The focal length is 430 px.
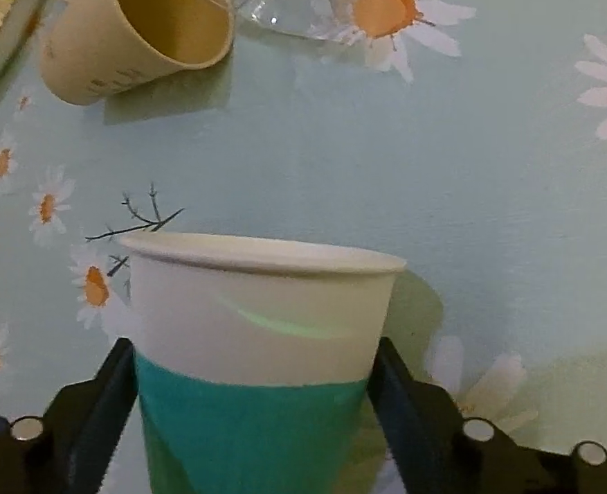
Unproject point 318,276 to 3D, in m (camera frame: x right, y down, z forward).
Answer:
(0.003, 0.006, 0.080)

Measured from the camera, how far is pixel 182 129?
0.604ft

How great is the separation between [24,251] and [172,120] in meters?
0.150

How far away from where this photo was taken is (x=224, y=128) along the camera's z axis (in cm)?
17.3

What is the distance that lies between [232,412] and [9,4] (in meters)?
0.392

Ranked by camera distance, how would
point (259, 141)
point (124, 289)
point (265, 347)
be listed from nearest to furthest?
point (265, 347) → point (259, 141) → point (124, 289)

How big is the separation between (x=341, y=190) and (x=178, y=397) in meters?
0.090

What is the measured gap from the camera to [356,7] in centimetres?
15.0

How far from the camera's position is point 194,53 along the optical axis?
0.173 m

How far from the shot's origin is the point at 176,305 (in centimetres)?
8.1

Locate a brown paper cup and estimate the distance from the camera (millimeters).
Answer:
(142, 16), 163 millimeters

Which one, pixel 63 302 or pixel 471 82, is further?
pixel 63 302

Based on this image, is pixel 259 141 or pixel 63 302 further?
pixel 63 302

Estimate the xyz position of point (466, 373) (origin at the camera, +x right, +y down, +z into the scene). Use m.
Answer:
(0.051, 0.038, 0.120)

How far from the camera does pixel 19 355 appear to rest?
233 millimetres

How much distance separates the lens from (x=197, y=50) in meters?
0.173

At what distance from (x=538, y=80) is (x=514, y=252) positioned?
0.188 ft

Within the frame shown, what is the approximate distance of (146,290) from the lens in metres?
0.086

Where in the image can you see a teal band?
(257, 397)
